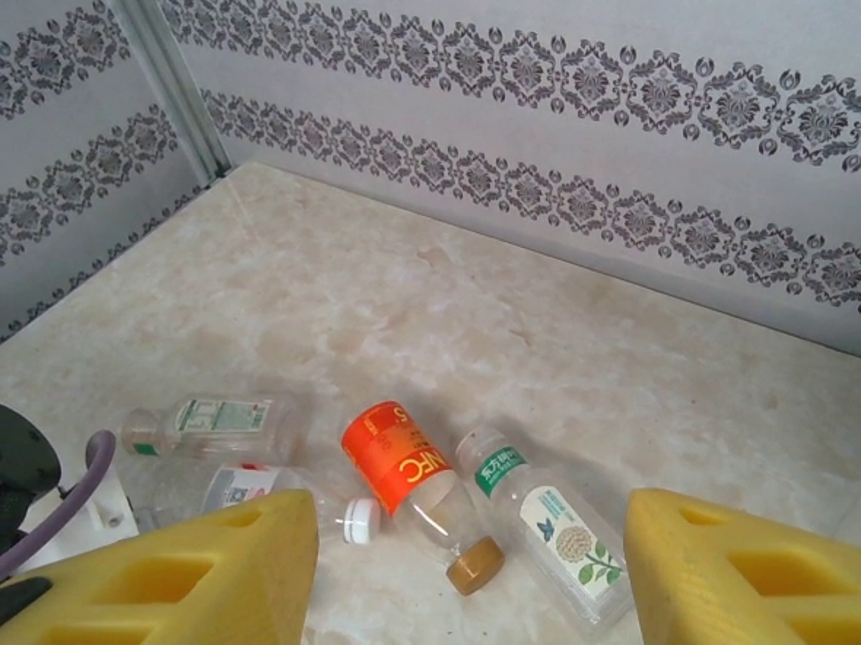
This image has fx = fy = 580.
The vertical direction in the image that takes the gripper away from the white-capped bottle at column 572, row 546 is up.
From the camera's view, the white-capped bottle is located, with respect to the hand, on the right.
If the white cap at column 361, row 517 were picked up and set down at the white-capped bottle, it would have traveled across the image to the right.
